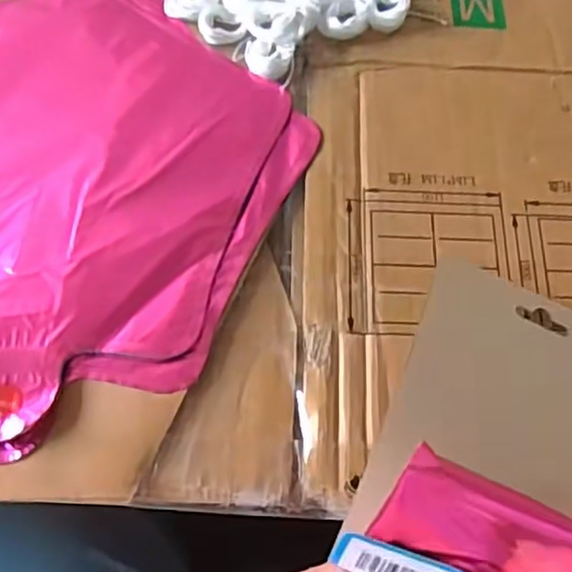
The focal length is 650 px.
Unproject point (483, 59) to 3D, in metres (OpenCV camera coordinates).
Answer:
(0.119, -0.136, 0.383)

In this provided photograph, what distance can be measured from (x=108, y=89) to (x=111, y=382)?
16.5 cm

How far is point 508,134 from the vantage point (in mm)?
361

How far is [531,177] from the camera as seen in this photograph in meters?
0.35

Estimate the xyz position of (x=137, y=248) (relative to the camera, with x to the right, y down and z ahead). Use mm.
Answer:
(-72, -18, 322)

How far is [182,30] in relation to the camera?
0.39 meters

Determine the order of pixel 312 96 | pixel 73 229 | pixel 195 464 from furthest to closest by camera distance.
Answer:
pixel 312 96
pixel 73 229
pixel 195 464

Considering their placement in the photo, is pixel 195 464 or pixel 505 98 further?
pixel 505 98

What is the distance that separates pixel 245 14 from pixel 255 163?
0.326ft

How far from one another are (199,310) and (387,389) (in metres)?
0.10

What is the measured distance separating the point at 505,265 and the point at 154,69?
0.736ft

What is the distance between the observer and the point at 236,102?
0.36 metres

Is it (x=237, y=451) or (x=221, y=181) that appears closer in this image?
(x=237, y=451)

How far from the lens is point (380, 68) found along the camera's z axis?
0.38m

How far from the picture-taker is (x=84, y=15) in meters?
0.39

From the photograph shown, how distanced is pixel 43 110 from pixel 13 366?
0.474 ft

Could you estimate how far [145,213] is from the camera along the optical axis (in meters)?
0.33

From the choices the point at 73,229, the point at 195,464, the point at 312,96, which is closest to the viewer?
the point at 195,464

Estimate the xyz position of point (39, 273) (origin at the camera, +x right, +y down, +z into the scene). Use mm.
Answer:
(-116, -6, 316)

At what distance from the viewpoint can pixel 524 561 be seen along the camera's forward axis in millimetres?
252

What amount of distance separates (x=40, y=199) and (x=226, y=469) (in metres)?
0.16

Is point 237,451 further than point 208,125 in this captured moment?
No

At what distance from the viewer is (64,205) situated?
0.33m
